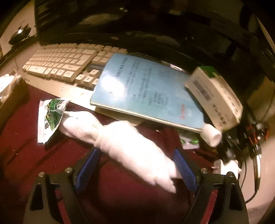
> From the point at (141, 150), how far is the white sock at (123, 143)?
about 1.7 centimetres
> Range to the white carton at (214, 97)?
about 11.6 centimetres
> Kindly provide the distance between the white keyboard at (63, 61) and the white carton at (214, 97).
about 29.2 centimetres
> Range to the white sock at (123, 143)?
about 9.2 centimetres
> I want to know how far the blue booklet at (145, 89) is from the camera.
about 14.9 centimetres
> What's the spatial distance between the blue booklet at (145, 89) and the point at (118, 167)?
about 11.0 centimetres
